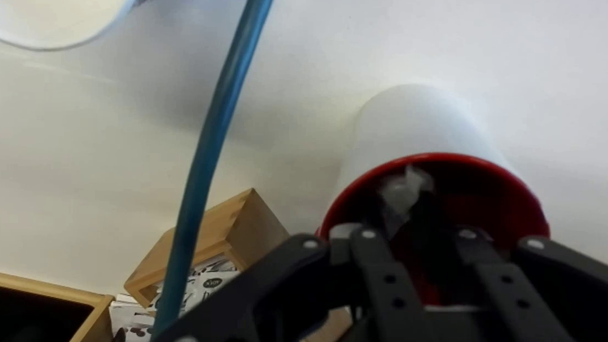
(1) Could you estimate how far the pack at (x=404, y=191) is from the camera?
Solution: Maybe 16.5 centimetres.
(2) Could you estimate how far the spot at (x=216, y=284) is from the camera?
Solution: Maybe 25.9 centimetres.
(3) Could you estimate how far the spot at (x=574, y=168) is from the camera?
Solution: Maybe 24.3 centimetres.
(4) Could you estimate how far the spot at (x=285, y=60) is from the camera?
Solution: Maybe 24.0 centimetres.
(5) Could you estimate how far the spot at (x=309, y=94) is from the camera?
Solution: Maybe 24.8 centimetres.
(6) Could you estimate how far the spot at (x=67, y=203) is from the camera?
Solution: Maybe 32.2 centimetres.
